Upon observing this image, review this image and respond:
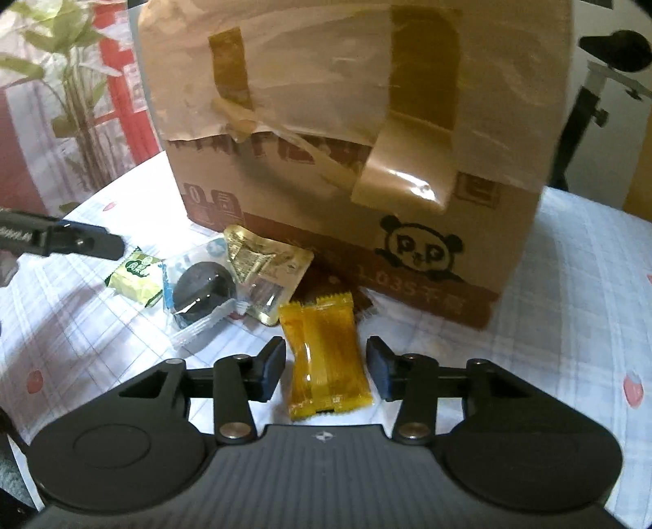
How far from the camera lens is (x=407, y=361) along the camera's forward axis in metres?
0.094

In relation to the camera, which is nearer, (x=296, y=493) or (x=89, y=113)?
(x=296, y=493)

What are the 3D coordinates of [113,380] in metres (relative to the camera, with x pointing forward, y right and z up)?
(0.164, -0.147, -0.076)

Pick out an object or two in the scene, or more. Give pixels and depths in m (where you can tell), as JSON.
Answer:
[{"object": "plant", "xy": [69, 81]}, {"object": "box", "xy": [366, 204], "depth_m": 0.098}, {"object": "orange snack pack", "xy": [324, 358], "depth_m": 0.144}, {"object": "gold pack", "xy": [265, 265], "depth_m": 0.216}, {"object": "dark round cookie", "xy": [201, 291], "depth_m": 0.190}]

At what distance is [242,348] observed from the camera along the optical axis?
18.3cm

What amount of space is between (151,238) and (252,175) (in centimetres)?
16.5

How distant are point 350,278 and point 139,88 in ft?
2.700

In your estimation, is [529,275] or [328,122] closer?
[328,122]

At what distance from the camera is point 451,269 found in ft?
0.514

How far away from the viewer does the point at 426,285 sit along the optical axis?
0.174 meters

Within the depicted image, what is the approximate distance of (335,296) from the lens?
0.175m

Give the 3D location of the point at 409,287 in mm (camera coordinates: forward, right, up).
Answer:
(183, 52, -10)

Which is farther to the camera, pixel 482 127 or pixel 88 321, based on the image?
pixel 88 321

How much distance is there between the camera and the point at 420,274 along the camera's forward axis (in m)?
0.171

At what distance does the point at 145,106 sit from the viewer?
64.3 centimetres

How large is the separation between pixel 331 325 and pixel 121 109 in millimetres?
807

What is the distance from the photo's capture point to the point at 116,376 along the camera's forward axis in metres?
0.166

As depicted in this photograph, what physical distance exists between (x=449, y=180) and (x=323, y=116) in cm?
7.8
